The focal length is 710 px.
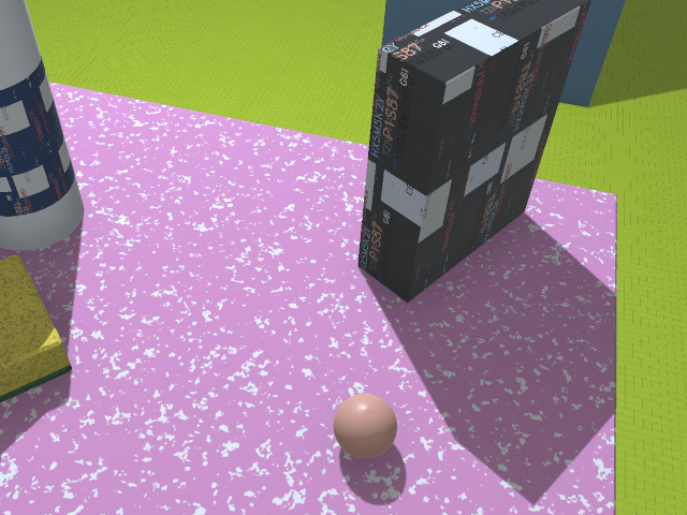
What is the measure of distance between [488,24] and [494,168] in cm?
11.7

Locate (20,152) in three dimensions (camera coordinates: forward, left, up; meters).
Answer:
(0.538, 0.248, 0.081)

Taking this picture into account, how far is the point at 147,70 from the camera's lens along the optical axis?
2322 mm

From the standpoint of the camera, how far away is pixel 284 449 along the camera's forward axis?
0.486m

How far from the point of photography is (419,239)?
0.531 metres

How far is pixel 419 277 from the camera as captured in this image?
0.571 metres

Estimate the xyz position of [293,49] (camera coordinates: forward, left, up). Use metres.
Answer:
(2.453, 0.173, 0.719)

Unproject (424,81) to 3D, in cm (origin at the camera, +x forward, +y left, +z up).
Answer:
(44.6, -5.1, 11.0)

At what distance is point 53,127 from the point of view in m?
0.557

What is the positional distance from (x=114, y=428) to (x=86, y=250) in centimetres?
18.2

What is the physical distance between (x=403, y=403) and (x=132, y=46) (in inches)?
87.30

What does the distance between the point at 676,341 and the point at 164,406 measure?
4.720 feet

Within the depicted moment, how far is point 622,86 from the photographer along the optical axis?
93.74 inches

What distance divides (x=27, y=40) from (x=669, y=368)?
4.880ft

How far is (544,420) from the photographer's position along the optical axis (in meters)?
0.513

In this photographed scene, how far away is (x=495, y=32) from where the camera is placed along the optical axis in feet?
1.576

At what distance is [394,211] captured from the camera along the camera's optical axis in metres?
0.535

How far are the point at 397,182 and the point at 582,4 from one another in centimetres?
18.3
